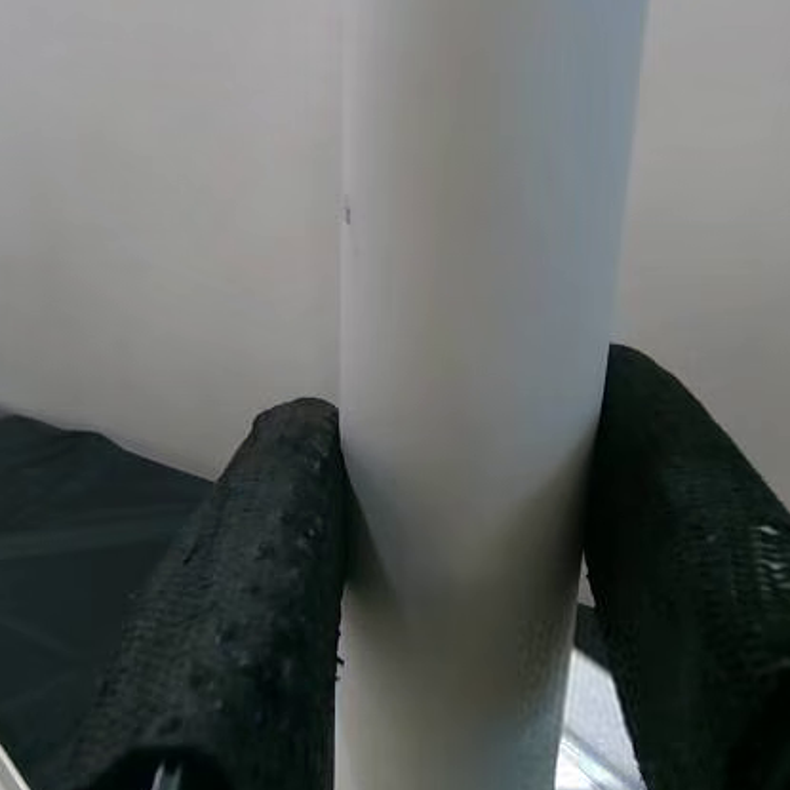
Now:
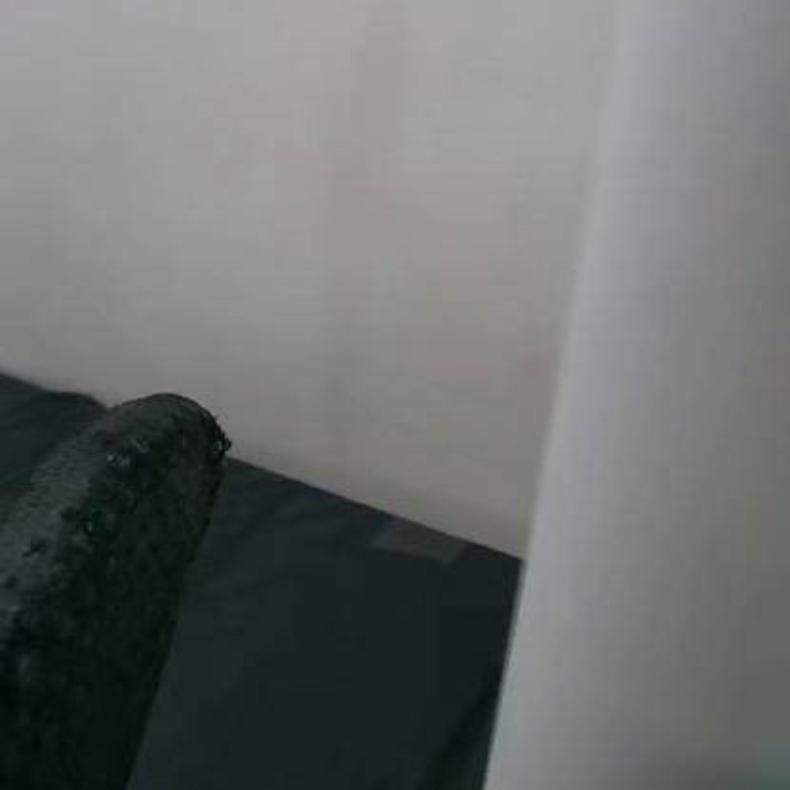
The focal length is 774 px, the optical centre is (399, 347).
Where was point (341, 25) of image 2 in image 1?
[323, 91]
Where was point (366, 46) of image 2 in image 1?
[346, 109]
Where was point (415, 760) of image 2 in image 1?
hidden
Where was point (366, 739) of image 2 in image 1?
hidden
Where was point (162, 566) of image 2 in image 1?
on the gripper
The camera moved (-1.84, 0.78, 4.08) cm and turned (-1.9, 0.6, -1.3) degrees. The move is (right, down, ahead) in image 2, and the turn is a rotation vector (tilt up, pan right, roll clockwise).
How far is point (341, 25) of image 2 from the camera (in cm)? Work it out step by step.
In image 1: (323, 91)
Lens distortion: small
Corrected for the turn = (323, 91) rotated by (1.9, -0.6, 1.3) degrees = (320, 60)
Shift in y = 60 - 25 = 35 px
Pixels from centre = 60 - 347 = -287 px
Depth = (focal length × move down - pixels from centre × move ahead) / shift = (774 × 0.78 - (-287) × 4.08) / 35 = (603.72 - (-1170.96)) / 35 = 1774.68 / 35 = 50.7 cm
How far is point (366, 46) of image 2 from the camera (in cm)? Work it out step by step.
In image 1: (346, 109)
Lens distortion: small
Corrected for the turn = (346, 109) rotated by (1.9, -0.6, 1.3) degrees = (343, 79)
Shift in y = 79 - 46 = 33 px
Pixels from centre = 79 - 347 = -268 px
Depth = (focal length × move down - pixels from centre × move ahead) / shift = (774 × 0.78 - (-268) × 4.08) / 33 = (603.72 - (-1093.44)) / 33 = 1697.16 / 33 = 51.4 cm
